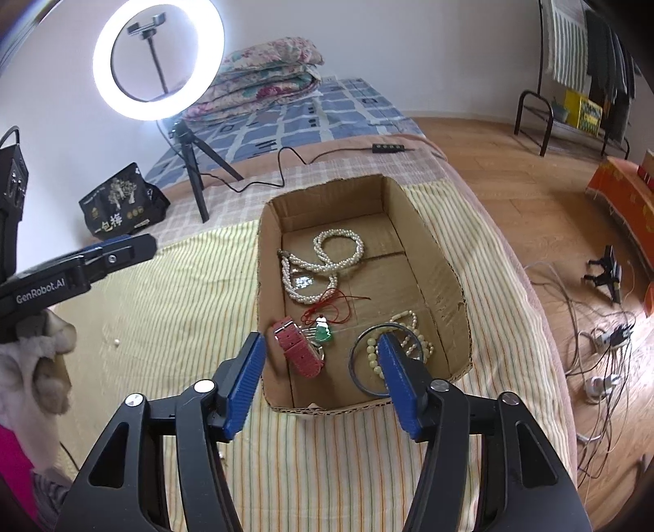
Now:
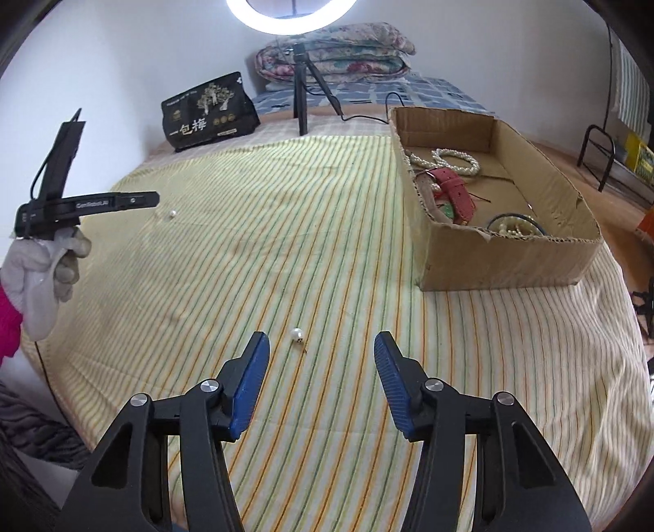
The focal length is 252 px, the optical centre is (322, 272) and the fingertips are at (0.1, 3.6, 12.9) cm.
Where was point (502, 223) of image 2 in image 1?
[371, 338]
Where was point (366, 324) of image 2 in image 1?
[257, 448]
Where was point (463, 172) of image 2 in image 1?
[344, 266]
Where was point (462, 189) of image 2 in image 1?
[306, 352]
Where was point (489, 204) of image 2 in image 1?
[368, 301]
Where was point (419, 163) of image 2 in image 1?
[299, 265]
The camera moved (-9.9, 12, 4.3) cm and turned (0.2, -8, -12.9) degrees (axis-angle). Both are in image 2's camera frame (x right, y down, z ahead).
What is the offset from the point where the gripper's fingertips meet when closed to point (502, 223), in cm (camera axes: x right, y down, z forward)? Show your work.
Same point in image 1: (371, 338)
Lens distortion: too large to triangulate
Depth by eye ≈ 18.4 cm
Right of the camera ≈ 16.5 cm
Down from the camera ≈ -4.4 cm
Offset = (right, down, depth) − fingertips = (16.5, -4.4, 18.4) − (0.1, 3.6, 12.9) = (16.4, -8.0, 5.5) cm
Is that point where the fingertips would close? no
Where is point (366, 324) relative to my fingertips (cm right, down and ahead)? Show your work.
Same point in image 1: (257, 448)
Lens distortion: too large to triangulate
Depth by eye ≈ 16.1 cm
Right of the camera = (x − centre x) × depth ÷ focal length = (366 − 322) × 16.1 ÷ 252 = 2.8 cm
Down from the camera = (y − centre y) × depth ÷ focal length = (324 − 272) × 16.1 ÷ 252 = 3.3 cm
Offset = (right, down, depth) − fingertips = (2.8, 3.3, 16.1) − (0.1, 3.6, 12.9) = (2.7, -0.3, 3.2) cm
Is that point where the fingertips would close? no
